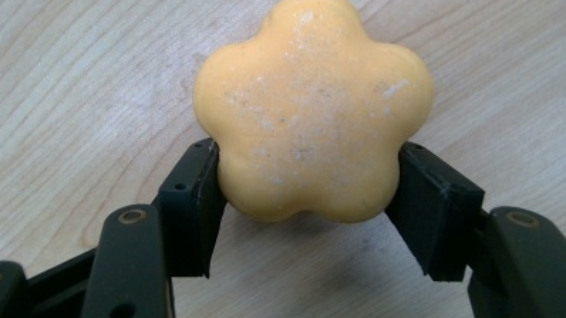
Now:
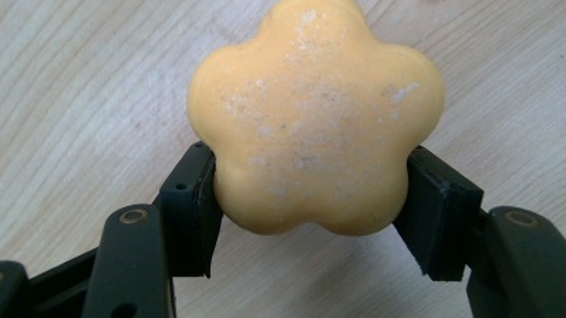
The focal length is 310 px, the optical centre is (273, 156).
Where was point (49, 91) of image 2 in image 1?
[40, 15]
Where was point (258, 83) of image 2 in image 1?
moved
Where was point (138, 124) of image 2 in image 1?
[139, 63]
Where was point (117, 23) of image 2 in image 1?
out of view
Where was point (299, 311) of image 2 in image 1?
[295, 294]
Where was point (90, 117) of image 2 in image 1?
[85, 50]
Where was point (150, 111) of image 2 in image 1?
[154, 50]
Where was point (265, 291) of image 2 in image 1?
[259, 268]
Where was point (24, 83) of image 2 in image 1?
[13, 1]
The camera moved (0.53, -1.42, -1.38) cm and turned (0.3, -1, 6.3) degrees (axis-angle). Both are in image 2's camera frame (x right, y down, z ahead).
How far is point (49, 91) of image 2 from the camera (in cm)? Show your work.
Same point in image 1: (40, 15)
Lens distortion: small
With the camera's turn undone = (40, 15) rotated by (-0.3, 1, -6.3) degrees = (35, 44)
Shift in y = 44 − 91 = -47 px
Pixels from centre = 44 − 156 = -112 px
Depth = (focal length × move down − pixels from centre × move ahead) / shift = (310 × (-1.42) − (-112) × (-1.38)) / (-47) = (-440.2 − 154.56) / (-47) = -594.76 / (-47) = 12.7 cm
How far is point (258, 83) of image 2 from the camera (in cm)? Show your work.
Same point in image 1: it moved, so can't triangulate
Estimated depth ≈ 6.1 cm
